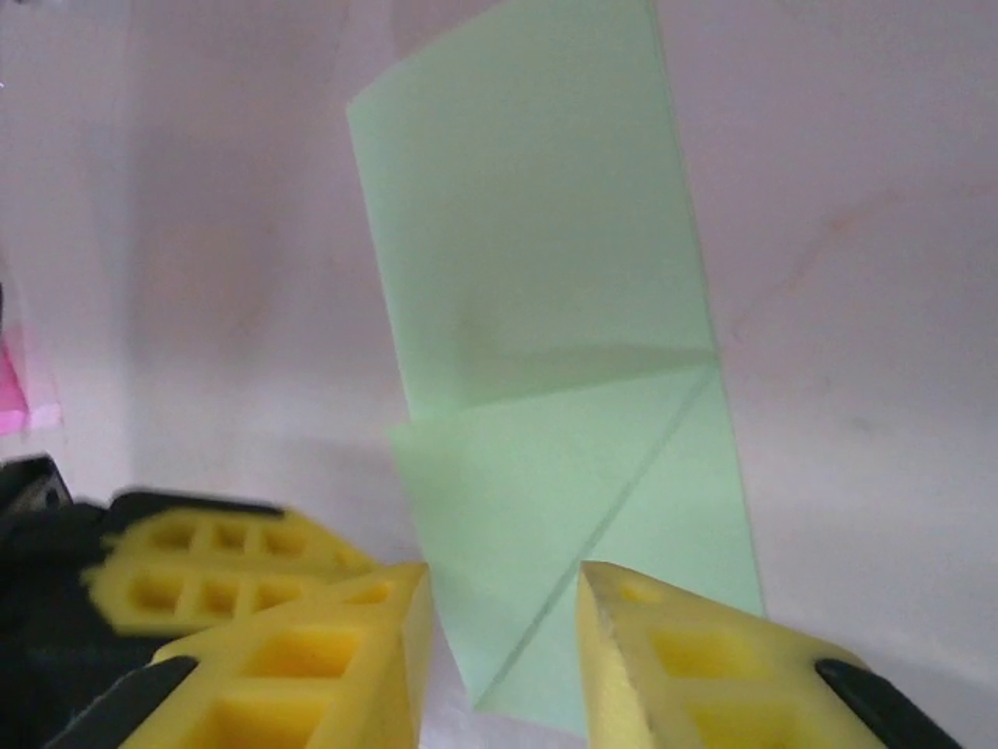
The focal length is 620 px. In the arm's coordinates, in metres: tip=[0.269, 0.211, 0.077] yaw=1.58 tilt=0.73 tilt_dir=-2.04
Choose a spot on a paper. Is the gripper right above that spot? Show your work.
Paper: pixel (546, 312)
Where the gripper would land: (677, 483)
Offset right in the picture: about -0.038 m
Offset up in the picture: about 0.038 m
Picture right, in the arm's axes = (cos(yaw), sin(yaw)) = (cos(1.58), sin(1.58)) = (-0.009, 1.000)
Picture up, in the arm's axes = (-sin(yaw), cos(yaw)) = (-1.000, -0.009)
Move = offset right * picture right + offset up * picture up = -0.038 * (-0.009, 1.000) + 0.038 * (-1.000, -0.009) = (-0.038, -0.038) m
Target = tip + move = (0.269, 0.211) + (-0.038, -0.038) = (0.231, 0.173) m
Distance to move = sqrt((-0.038)^2 + (-0.038)^2) = 0.054 m
Lined up (within 0.02 m)? 0.054 >= 0.02, so no
